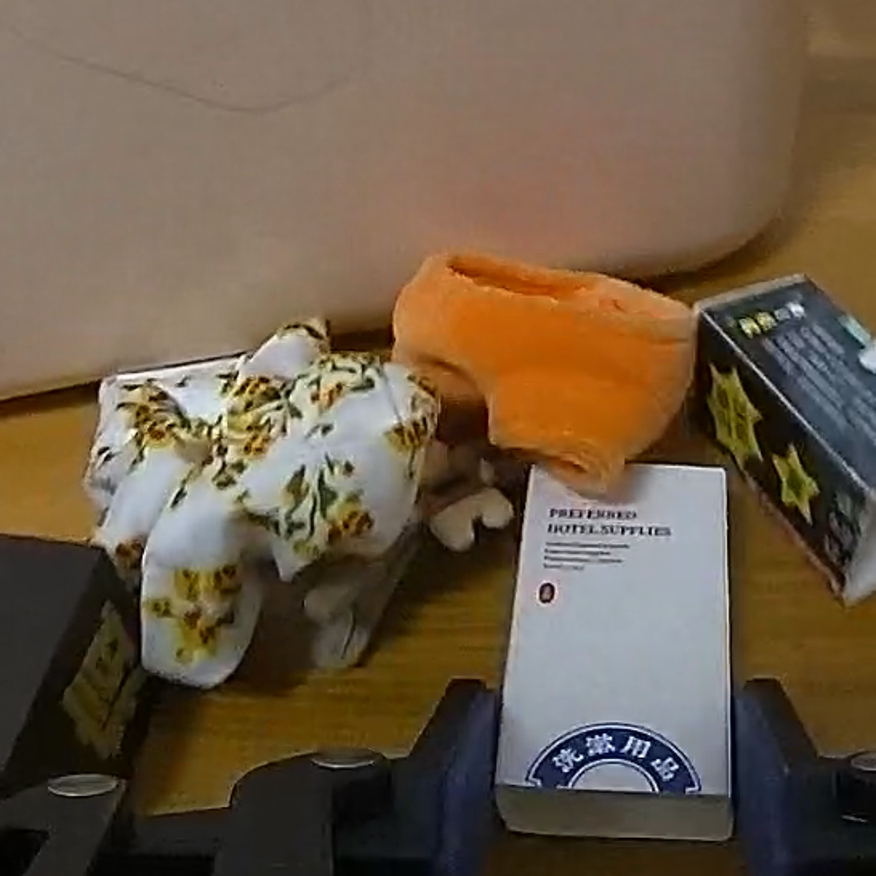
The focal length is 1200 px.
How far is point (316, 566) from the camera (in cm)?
17.2
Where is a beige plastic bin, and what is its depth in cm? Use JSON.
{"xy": [95, 31], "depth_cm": 16.7}
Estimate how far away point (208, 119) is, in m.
0.185
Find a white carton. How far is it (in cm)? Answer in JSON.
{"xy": [620, 623], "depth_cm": 15.3}
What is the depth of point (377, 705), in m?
0.180
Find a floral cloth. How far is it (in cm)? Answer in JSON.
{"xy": [265, 463], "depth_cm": 16.0}
